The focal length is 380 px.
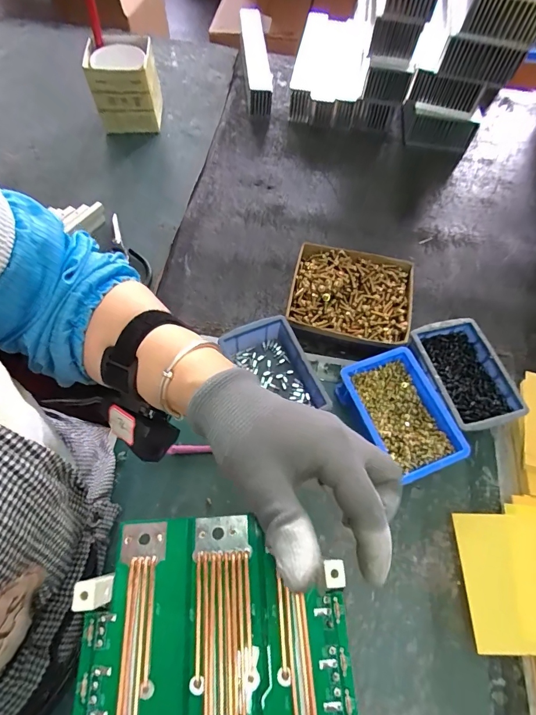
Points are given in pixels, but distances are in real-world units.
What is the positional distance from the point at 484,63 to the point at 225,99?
0.502 meters

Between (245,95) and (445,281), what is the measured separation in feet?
1.847

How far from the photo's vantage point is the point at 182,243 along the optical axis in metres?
0.613

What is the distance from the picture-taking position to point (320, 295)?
53.4 cm

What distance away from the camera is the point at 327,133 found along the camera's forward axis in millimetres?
754

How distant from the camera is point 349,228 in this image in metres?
0.652

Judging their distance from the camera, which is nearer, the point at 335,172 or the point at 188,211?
the point at 188,211

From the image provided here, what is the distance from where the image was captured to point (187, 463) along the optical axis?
45.5 centimetres

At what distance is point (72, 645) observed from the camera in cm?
32.1

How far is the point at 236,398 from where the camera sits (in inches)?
9.07

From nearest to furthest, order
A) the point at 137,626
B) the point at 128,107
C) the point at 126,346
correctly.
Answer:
the point at 137,626
the point at 126,346
the point at 128,107

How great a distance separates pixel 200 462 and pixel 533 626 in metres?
0.378

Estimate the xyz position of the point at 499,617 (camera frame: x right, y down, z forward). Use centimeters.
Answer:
(23.1, 25.8, 37.6)

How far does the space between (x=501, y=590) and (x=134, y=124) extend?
88.7 cm

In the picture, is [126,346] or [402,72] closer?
[126,346]

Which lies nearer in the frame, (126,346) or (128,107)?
(126,346)

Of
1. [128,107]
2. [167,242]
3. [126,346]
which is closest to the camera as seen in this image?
[126,346]

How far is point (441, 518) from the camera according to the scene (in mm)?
441

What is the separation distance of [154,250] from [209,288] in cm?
12.6

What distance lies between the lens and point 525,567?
0.394 m

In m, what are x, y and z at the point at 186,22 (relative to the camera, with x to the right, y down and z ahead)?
(-0.433, -1.789, 2.015)

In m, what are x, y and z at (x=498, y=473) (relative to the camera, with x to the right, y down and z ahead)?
(0.288, 0.145, 0.472)

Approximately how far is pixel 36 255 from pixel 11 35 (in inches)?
38.43
